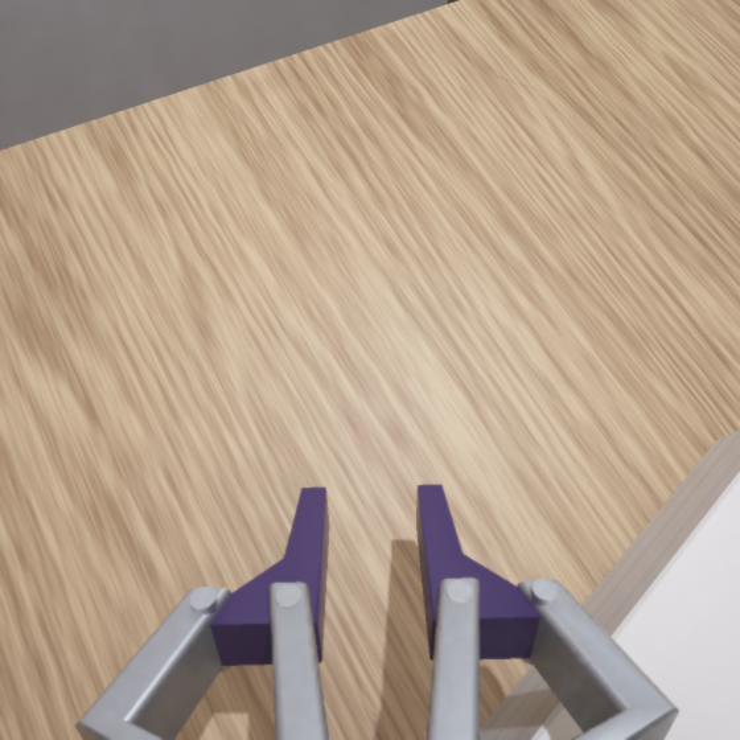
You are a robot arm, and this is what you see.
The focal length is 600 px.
**Question:** which is deeper point (130, 472) or the box seen at (665, 613)
[1] point (130, 472) [2] the box seen at (665, 613)
**Answer:** [1]

**Question:** I need to know which of point (665, 263) and point (270, 489) is farther from the camera.
[1] point (270, 489) [2] point (665, 263)
**Answer:** [2]

**Question:** Camera-to-point (501, 360) range?
[1] 65 millimeters [2] 172 millimeters [3] 106 millimeters
**Answer:** [2]

**Question:** distance camera point (702, 307)
[1] 285 millimeters [2] 185 millimeters [3] 439 millimeters
**Answer:** [2]

**Question:** How do point (126, 650) and point (280, 309) compare, which is closer to the camera?
[1] point (280, 309) [2] point (126, 650)
**Answer:** [2]

